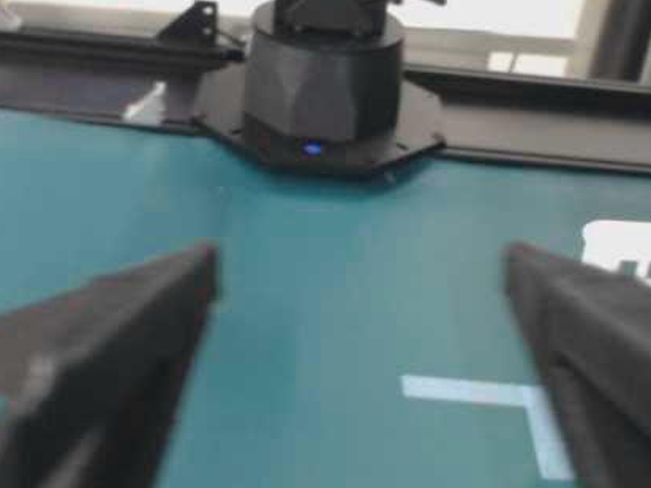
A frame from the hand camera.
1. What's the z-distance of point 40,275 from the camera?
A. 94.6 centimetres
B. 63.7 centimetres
B.
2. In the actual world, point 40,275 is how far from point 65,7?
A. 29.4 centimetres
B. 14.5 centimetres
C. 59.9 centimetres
C.
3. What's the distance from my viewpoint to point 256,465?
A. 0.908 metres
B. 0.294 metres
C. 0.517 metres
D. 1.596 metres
C.
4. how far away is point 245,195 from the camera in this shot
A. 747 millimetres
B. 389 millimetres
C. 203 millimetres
A.
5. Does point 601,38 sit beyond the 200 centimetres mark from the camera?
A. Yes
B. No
A.
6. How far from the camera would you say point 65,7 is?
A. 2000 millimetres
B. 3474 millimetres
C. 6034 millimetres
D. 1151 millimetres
D.
